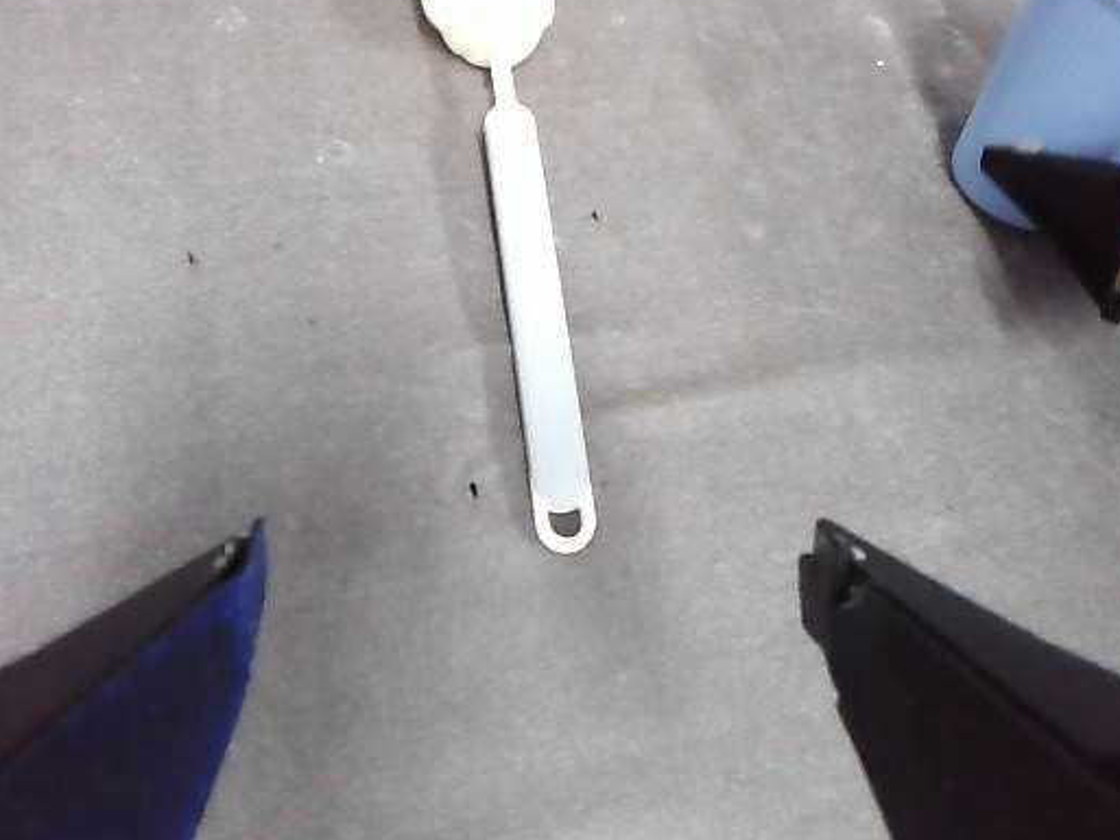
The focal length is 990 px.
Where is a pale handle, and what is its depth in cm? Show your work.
Pixel: (557, 465)
Opposite edges: (512, 331), (566, 323)
Size in pixels = sqrt((566 - 512)^2 + (331 - 323)^2) = 55 px
Real size: about 1.8 cm
Distance = focal length * real size / size in pixels = 990 * 1.8 / 55 = 32.4 cm
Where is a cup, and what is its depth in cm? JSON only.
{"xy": [1112, 49], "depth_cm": 33.8}
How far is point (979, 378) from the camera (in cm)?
37.4
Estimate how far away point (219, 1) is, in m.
0.390
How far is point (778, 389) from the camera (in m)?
0.355
